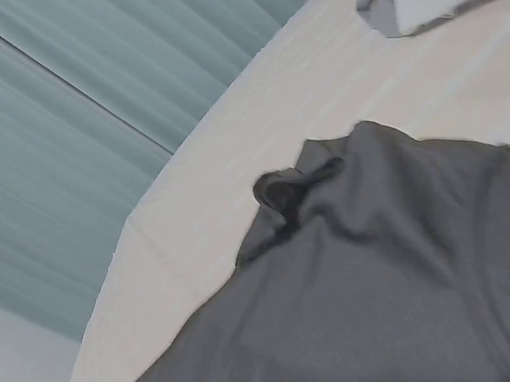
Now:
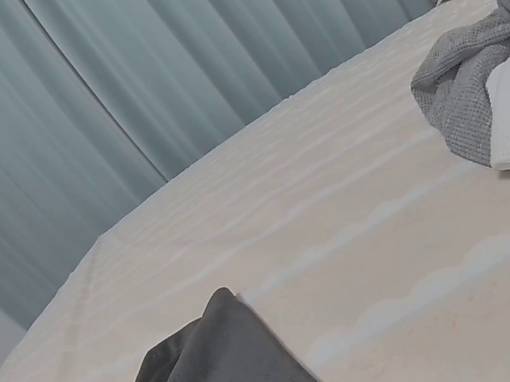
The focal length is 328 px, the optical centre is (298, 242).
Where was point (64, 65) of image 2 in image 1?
[50, 81]
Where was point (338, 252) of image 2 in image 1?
[340, 99]
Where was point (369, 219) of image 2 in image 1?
[351, 80]
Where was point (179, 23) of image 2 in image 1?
[144, 14]
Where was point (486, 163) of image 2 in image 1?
[400, 35]
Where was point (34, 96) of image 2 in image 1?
[28, 117]
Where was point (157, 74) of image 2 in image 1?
[137, 64]
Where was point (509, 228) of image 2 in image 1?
[413, 54]
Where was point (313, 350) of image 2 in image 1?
[342, 130]
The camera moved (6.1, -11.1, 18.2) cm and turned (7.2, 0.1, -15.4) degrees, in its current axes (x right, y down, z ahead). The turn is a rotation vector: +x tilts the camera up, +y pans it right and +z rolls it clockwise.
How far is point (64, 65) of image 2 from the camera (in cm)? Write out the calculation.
Match in image 1: (50, 81)
Lens distortion: too large to triangulate
Depth ≈ 107.5 cm
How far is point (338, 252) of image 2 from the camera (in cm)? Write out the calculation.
Match in image 1: (340, 99)
Lens distortion: too large to triangulate
Depth ≈ 20.6 cm
